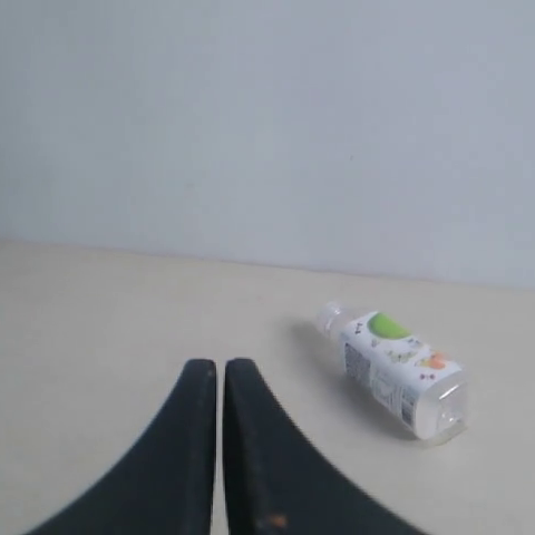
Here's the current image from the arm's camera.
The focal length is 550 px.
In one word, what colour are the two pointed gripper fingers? Black.
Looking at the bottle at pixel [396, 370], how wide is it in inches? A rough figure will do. 3 inches.
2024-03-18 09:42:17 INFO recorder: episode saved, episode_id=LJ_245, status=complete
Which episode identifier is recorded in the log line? LJ_245
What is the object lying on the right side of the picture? It is a clear plastic bottle with a mostly white label.
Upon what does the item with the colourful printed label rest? On a flat, beige surface.
